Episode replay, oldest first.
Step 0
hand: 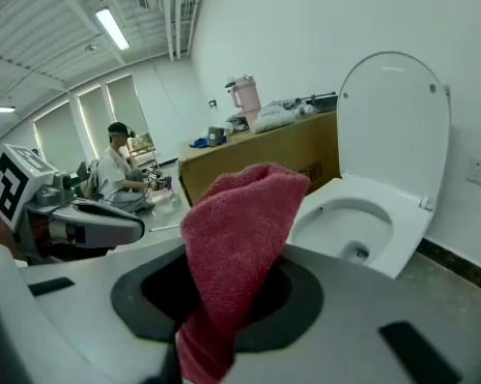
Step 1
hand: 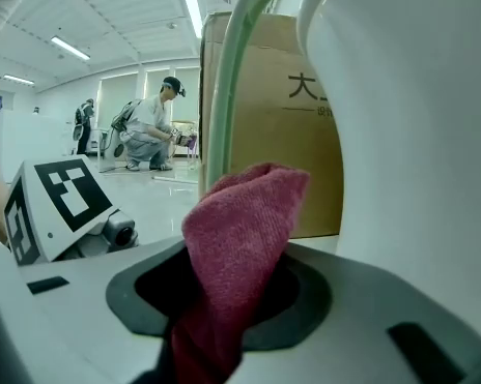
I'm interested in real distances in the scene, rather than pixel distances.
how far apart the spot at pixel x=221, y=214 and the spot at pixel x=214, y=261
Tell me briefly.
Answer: I get 23mm.
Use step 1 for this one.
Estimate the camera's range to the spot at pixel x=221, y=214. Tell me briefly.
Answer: Roughly 76mm from the viewpoint.
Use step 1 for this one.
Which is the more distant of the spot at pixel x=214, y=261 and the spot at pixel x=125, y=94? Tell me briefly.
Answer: The spot at pixel x=125, y=94 is farther.
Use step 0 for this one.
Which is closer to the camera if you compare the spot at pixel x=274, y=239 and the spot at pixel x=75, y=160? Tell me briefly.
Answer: It looks like the spot at pixel x=274, y=239 is nearer.
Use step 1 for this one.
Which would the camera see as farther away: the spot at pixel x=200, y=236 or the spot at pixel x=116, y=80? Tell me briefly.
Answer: The spot at pixel x=116, y=80 is the farther one.
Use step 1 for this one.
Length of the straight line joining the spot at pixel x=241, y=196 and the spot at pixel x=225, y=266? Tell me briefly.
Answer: Around 35mm, point to point.
